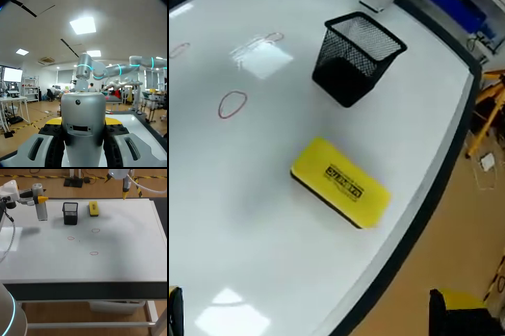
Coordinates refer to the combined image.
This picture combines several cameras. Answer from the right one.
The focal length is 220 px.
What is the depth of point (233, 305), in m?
0.211
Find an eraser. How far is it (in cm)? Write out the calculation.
Location: (340, 182)
Edge pixels: (301, 151), (382, 215)
Size in pixels = √((382 - 301)² + (215 - 151)²) = 103 px
True size ≈ 11.1 cm
Depth = focal length · true size / size in pixels = 220 · 11.1 / 103 = 23.7 cm
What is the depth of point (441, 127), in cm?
30.7
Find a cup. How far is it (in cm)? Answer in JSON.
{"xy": [355, 56], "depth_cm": 19.1}
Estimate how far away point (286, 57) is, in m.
0.275
